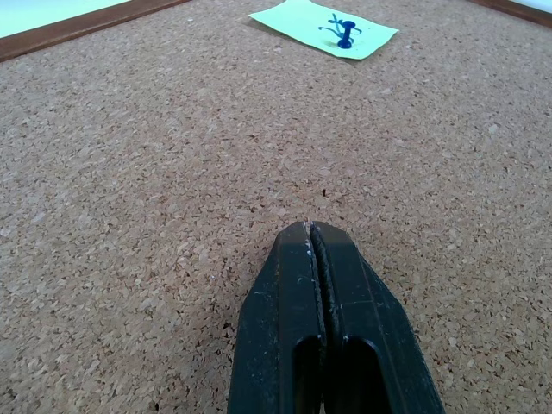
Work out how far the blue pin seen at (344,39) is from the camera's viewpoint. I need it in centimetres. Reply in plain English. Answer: The camera sees the blue pin seen at (344,39) at a depth of 18.9cm.
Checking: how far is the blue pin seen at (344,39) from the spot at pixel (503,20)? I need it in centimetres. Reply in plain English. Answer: The spot at pixel (503,20) lies at a distance from the blue pin seen at (344,39) of about 13.2cm.
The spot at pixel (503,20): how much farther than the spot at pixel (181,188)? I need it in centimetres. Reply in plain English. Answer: Along the optical axis, the spot at pixel (503,20) lies beyond the spot at pixel (181,188) by 11.2cm.
